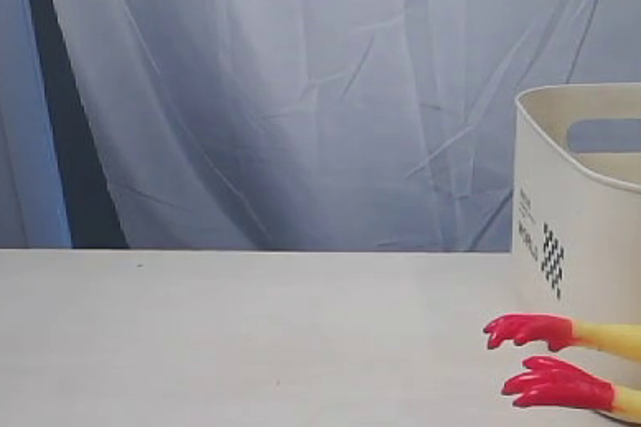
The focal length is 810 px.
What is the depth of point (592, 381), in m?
0.351
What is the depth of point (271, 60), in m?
0.807
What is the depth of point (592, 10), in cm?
73.5
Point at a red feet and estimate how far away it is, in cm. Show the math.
Position in the image: (552, 383)
Opposite edges: (558, 406), (560, 362)
Span in the image = √((560 - 558)² + (406 - 362)²) = 44 px
Actual span ≈ 2.0 cm
Distance from the camera = focal length × actual span / span in the image = 810 × 2.0 / 44 = 36.8 cm
